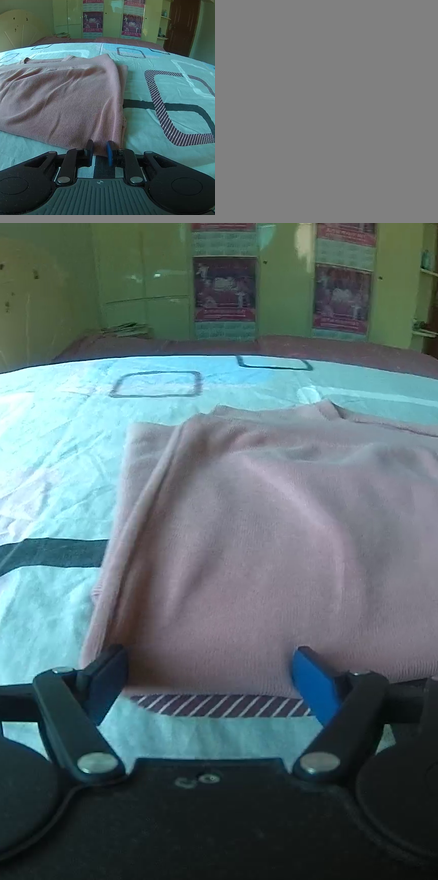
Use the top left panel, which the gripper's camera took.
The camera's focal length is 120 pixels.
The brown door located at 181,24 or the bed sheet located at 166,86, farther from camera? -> the brown door
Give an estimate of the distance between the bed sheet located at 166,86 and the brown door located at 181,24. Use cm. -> roughly 317.9 cm
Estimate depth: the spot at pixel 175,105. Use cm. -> roughly 23.1 cm
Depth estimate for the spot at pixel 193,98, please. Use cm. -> roughly 25.6 cm
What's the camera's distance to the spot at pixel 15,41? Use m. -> roughly 1.041 m
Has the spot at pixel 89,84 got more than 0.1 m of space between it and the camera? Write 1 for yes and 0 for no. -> 1
